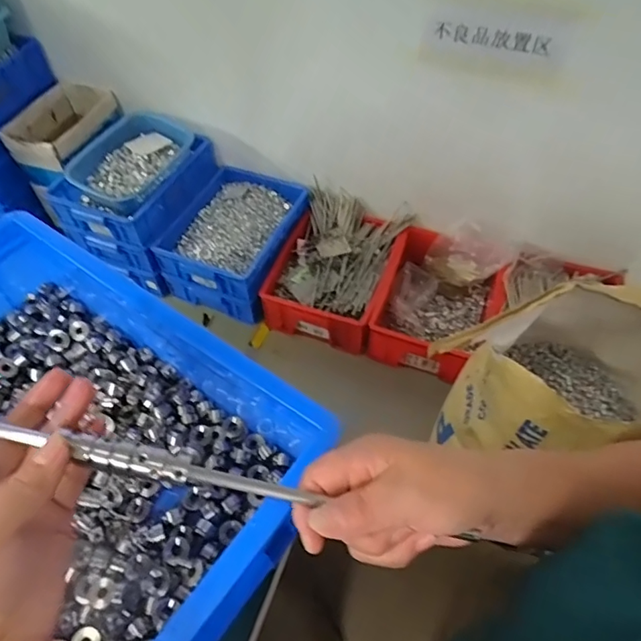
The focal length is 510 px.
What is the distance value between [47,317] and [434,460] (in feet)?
1.426

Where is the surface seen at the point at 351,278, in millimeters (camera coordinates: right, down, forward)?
(88, -121, 1471)

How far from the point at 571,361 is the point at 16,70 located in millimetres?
1806

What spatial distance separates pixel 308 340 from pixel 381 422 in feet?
1.083

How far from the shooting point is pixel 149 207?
1.478 m

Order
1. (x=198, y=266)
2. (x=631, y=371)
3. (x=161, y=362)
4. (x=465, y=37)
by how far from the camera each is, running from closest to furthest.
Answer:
1. (x=161, y=362)
2. (x=631, y=371)
3. (x=465, y=37)
4. (x=198, y=266)

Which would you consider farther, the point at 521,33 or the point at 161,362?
the point at 521,33

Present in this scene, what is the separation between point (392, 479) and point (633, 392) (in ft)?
2.991

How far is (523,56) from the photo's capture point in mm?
1200

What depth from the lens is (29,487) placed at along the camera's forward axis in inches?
10.12

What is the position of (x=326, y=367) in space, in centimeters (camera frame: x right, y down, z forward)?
(1.9, 13.8, 150.4)

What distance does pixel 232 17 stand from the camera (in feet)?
4.502

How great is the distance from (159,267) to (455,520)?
4.497 ft

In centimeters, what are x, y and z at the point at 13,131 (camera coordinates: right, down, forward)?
(-93.0, -57.2, 154.0)

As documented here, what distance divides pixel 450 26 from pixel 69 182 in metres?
1.108

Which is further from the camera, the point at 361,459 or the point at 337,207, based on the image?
the point at 337,207

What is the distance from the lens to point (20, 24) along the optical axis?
160.0 centimetres

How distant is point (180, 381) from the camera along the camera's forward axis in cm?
47.9

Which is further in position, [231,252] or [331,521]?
[231,252]

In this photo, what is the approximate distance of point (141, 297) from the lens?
442 millimetres

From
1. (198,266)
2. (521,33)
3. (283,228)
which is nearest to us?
(521,33)

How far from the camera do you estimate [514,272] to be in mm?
1431

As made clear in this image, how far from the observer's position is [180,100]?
1.758 meters
